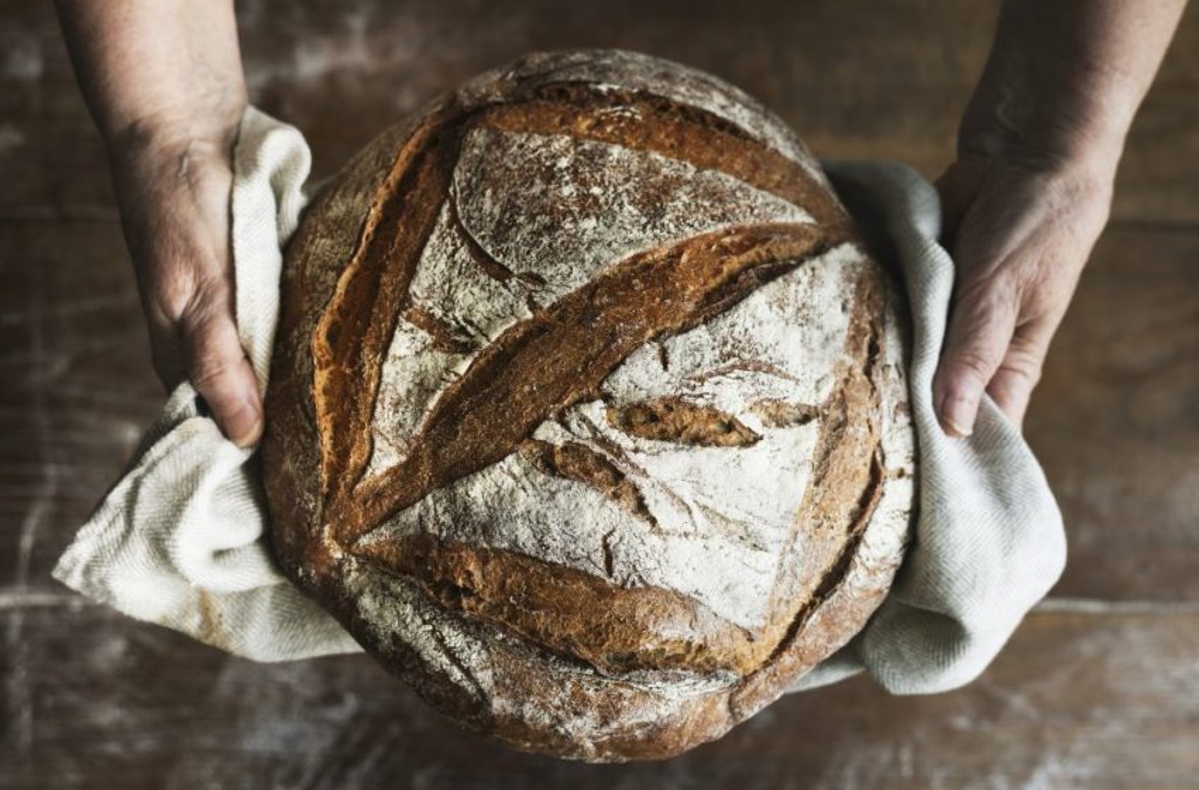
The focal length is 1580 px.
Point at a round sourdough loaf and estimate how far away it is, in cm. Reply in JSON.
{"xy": [590, 406], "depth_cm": 61.6}
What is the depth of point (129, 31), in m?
0.712
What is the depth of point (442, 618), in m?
0.630
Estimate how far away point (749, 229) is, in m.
0.644
